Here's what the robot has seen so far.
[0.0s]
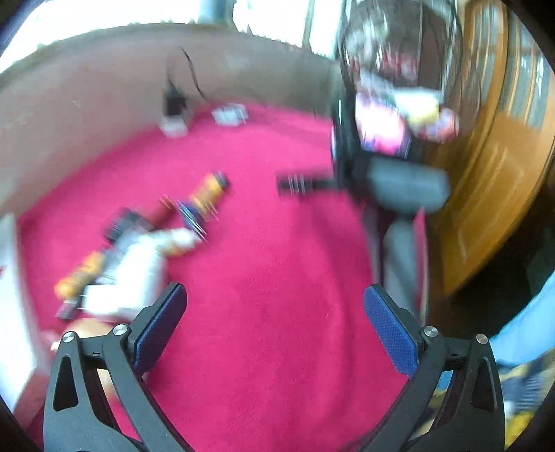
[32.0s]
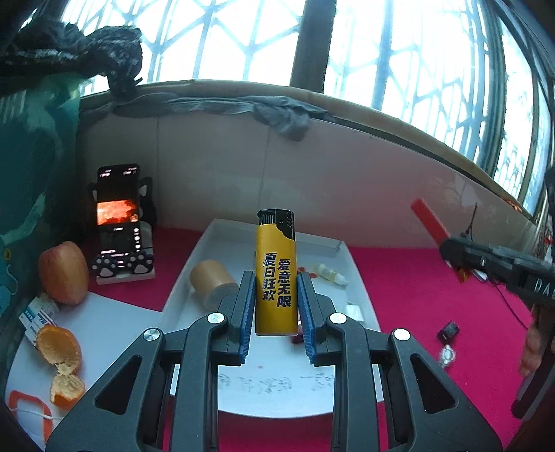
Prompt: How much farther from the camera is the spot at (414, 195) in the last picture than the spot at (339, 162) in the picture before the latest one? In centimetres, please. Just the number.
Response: 26.4

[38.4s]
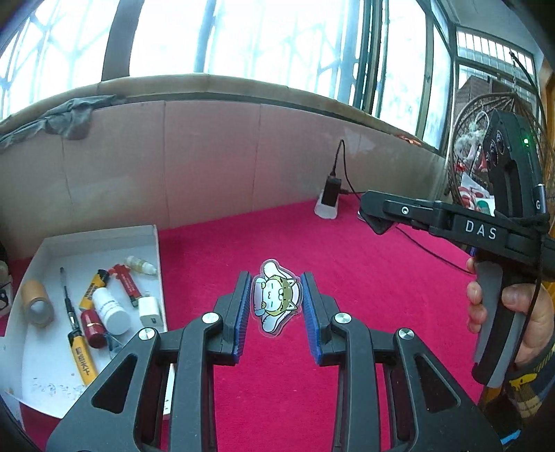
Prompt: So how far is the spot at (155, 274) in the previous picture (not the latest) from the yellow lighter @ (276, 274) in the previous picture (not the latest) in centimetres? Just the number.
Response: 24.7

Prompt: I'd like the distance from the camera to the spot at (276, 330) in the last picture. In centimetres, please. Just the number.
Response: 10.4

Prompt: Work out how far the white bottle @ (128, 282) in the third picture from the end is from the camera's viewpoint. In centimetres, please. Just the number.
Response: 13.1

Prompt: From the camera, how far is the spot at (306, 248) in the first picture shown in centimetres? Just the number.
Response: 21.7

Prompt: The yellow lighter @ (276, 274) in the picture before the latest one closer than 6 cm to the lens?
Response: no

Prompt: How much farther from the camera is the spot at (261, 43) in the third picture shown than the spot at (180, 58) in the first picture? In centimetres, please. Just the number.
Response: 11.2

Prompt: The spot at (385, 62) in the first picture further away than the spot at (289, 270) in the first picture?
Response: yes

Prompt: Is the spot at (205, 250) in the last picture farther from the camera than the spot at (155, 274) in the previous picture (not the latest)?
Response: yes

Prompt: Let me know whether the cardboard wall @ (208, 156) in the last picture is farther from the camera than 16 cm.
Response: yes

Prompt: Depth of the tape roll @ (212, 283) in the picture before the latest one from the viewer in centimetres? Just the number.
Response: 23.4

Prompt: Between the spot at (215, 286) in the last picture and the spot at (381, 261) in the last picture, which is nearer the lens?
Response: spot at (215, 286) in the last picture

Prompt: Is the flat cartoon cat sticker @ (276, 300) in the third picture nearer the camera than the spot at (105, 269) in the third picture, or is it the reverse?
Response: flat cartoon cat sticker @ (276, 300) in the third picture

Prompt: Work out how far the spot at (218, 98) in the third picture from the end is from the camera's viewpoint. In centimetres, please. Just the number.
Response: 56.7

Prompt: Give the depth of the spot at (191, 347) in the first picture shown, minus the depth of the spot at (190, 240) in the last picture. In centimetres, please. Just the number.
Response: -23.8

